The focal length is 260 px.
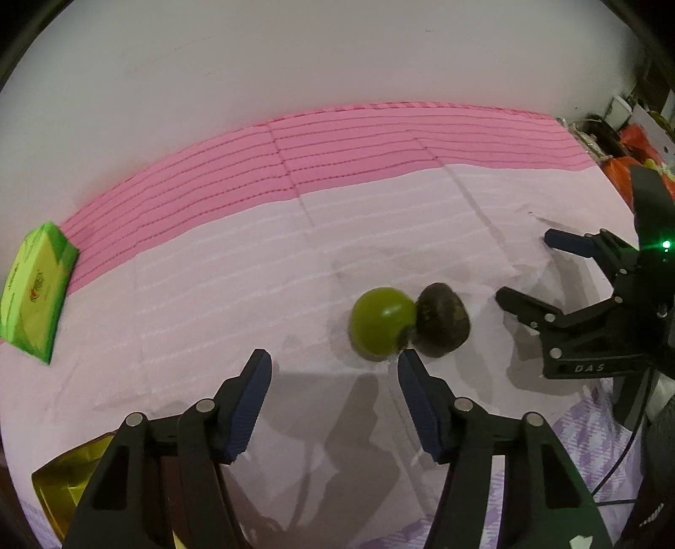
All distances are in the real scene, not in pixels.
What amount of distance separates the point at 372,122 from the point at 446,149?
3.64 inches

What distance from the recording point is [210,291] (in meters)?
0.17

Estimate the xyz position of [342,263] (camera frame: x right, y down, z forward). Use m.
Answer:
(0.004, -0.016, 0.175)

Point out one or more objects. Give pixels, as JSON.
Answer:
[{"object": "lilac checked fabric", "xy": [587, 427]}]

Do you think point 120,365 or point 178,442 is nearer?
point 178,442

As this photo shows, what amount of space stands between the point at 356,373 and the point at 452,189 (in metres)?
0.18

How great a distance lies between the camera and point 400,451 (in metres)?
0.12

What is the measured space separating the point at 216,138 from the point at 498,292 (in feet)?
1.07

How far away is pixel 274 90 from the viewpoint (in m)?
0.23

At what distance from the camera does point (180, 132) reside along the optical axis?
22.6 centimetres

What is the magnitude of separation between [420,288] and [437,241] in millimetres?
44

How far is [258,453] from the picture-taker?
121mm

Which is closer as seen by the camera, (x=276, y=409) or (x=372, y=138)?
(x=276, y=409)

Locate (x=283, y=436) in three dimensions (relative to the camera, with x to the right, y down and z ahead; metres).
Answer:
(-0.029, 0.083, 0.126)

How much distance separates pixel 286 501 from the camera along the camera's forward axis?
4.24 inches

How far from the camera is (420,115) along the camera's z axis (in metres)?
0.28

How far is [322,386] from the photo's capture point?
13.9 cm

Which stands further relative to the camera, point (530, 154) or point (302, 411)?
point (530, 154)
